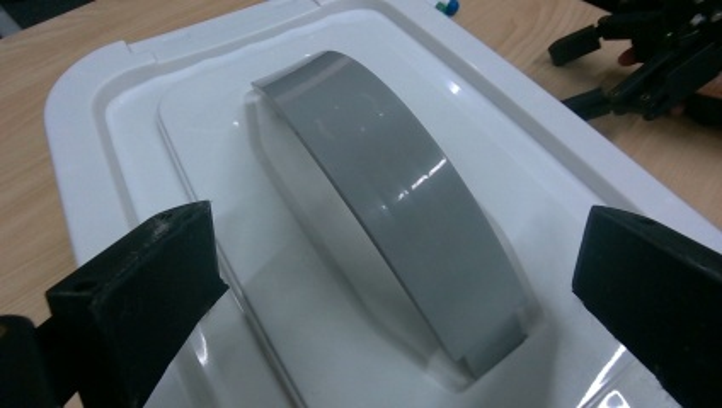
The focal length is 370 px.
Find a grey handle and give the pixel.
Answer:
(392, 204)

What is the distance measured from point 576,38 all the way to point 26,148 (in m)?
0.484

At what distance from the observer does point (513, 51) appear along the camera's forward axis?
36.8 centimetres

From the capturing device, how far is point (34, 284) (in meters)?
0.236

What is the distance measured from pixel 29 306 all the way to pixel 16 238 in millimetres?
56

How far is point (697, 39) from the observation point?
262mm

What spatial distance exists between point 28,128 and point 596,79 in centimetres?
50.7

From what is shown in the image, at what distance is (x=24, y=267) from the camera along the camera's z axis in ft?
0.794

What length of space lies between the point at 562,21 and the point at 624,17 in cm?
9.5

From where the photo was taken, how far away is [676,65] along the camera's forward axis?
10.36 inches

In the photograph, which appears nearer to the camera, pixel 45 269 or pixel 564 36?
pixel 45 269

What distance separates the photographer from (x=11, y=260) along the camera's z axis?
24.4 cm

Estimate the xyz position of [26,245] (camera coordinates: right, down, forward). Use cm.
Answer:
(-22.8, 2.8, 25.0)

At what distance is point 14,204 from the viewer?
266 millimetres

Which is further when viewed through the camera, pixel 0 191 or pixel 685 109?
pixel 685 109

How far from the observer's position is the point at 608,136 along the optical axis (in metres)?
0.317

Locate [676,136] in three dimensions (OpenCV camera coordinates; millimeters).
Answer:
(276, -59, 321)

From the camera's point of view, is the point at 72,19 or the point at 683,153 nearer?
the point at 683,153
